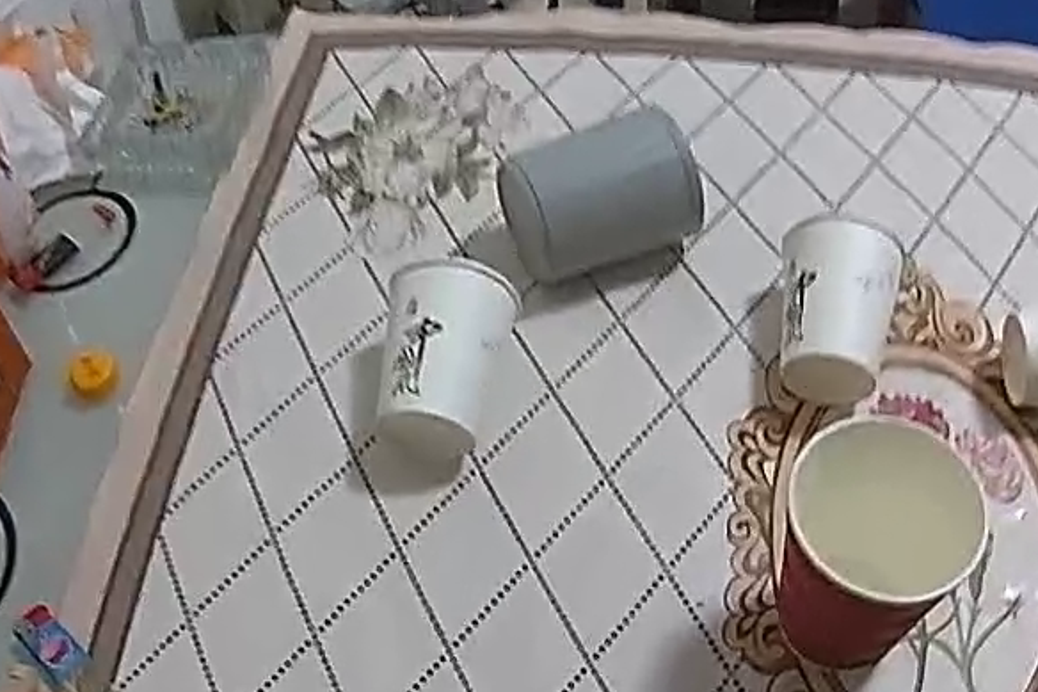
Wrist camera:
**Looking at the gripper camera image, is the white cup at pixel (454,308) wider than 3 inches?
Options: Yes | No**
No

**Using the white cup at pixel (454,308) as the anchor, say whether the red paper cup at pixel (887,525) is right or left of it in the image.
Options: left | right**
right

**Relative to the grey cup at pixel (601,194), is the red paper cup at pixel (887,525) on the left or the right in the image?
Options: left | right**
right

